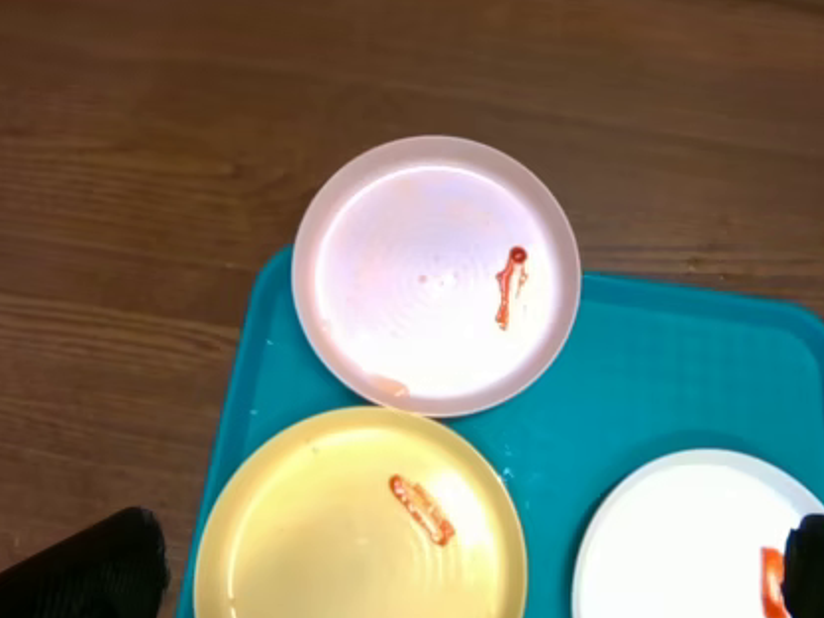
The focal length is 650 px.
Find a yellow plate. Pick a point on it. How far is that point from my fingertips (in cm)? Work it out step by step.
Where the fingertips would meet: at (470, 544), depth ≈ 9.5 cm
Yellow plate: at (343, 585), depth ≈ 37.5 cm
Forward = object depth − fingertip depth = 37.5 − 9.5 = 28.0 cm
Right of the fingertips ≈ -7.7 cm
Down from the fingertips ≈ 12.3 cm
Distance = √(forward² + right² + down²) = √(28.0² + (-7.7)² + 12.3²) = 31.5 cm
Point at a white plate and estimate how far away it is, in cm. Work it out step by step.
Position in the image: (426, 208)
Edges: (296, 242), (575, 308)
Apparent size = √((575 − 296)² + (308 − 242)²) = 287 px
Actual size ≈ 18.5 cm
Distance = focal length × actual size / apparent size = 650 × 18.5 / 287 = 41.9 cm
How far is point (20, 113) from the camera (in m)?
0.452
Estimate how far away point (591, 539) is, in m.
0.388
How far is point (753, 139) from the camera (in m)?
0.527
